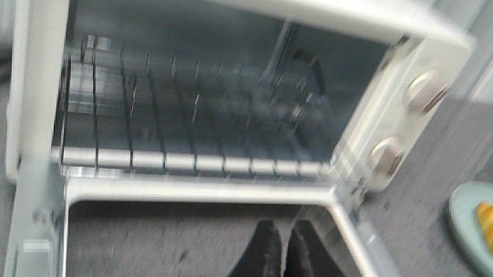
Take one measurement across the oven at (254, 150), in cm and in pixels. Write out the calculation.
Physical span ≈ 33.5 cm
Opposite edges: (7, 137), (402, 159)
Span in the image = √((402 - 7)² + (159 - 137)²) = 396 px
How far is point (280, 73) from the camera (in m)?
0.57
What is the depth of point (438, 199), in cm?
55.8
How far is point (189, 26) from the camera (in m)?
0.52
